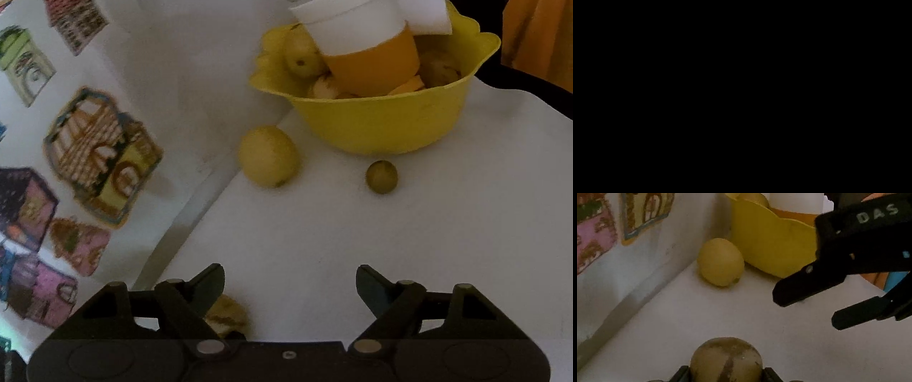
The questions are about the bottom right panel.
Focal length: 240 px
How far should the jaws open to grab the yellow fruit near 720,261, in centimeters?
5.6 centimeters wide.

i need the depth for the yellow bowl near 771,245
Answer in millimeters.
That's 280 millimeters.

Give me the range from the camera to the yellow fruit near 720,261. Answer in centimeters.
Around 25.8 centimeters.

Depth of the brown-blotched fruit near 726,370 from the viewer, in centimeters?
About 14.0 centimeters.

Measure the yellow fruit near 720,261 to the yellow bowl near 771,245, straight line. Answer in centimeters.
Approximately 7.2 centimeters.

